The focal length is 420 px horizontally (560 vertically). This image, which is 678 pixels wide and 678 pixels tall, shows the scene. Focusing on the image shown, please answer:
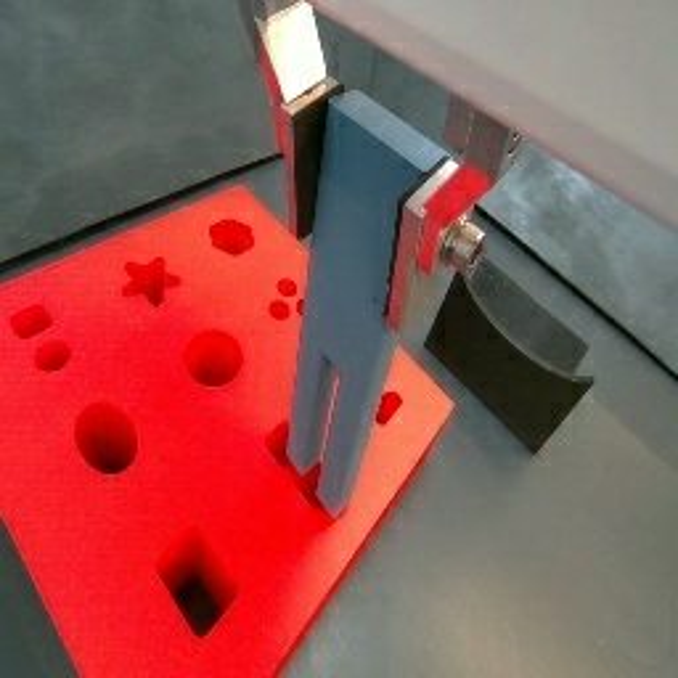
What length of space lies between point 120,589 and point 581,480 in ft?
1.123

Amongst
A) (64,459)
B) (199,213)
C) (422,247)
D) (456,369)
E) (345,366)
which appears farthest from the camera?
(456,369)

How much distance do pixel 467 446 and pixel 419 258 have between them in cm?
25.1

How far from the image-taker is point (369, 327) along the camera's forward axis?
0.148m

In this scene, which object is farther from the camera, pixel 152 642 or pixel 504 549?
pixel 504 549

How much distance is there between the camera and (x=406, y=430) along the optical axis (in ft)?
0.857

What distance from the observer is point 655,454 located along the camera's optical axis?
382 millimetres

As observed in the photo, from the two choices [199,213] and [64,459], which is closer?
[64,459]

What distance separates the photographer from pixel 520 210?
52.7cm

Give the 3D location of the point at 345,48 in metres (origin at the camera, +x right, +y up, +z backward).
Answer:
(0.021, 0.314, -0.588)

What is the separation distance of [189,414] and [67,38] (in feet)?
0.883

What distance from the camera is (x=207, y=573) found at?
213 millimetres

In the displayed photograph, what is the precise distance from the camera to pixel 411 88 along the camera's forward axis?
24.09 inches

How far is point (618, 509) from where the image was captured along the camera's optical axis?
33.5 cm

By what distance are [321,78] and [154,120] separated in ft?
1.037

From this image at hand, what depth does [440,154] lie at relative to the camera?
11.9 centimetres

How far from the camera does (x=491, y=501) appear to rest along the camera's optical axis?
31.0cm

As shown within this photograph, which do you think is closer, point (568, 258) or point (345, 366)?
point (345, 366)

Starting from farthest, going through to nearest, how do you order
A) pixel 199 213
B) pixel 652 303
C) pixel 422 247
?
pixel 652 303 > pixel 199 213 > pixel 422 247

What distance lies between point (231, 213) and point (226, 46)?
0.188 m

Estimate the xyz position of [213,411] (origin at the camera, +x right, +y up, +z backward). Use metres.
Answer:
(-0.066, -0.030, -0.234)

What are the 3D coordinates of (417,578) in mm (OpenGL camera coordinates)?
(55, -113, -264)

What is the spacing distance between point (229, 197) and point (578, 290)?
416 millimetres
